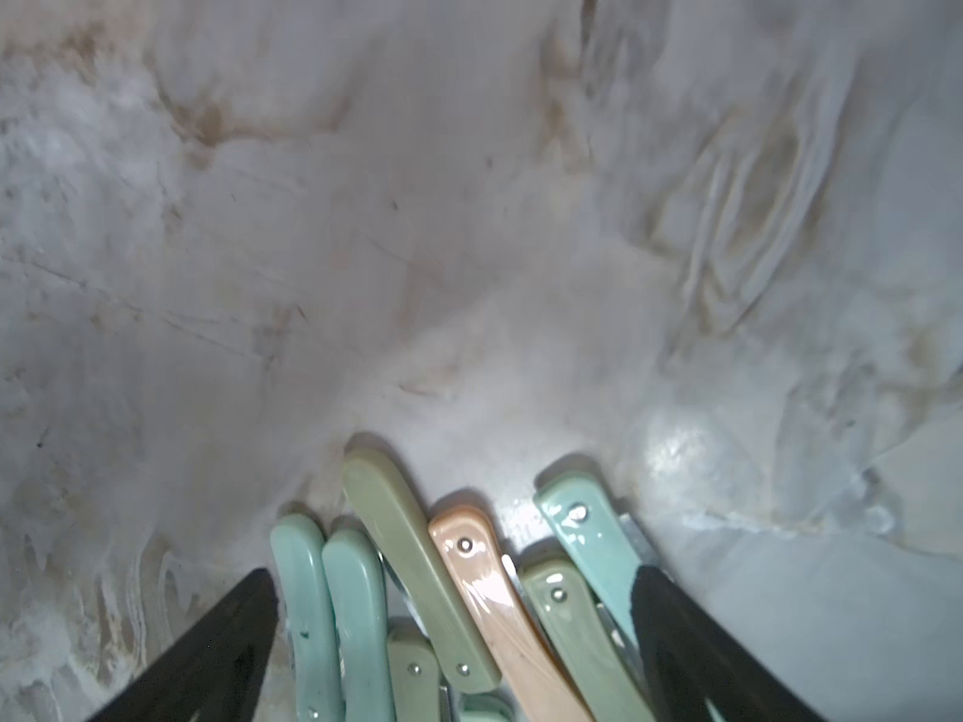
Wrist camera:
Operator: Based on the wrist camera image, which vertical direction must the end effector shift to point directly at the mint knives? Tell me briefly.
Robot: Needs to go down.
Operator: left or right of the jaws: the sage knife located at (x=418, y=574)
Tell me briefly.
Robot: I'm going with left.
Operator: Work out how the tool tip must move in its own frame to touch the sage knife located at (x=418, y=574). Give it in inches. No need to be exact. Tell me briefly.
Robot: Go 1 inch left, 2 inches down and 2 inches forward.
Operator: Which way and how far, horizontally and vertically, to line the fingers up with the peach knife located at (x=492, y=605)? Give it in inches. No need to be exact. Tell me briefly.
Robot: Move 0 inches right and 2 inches down.
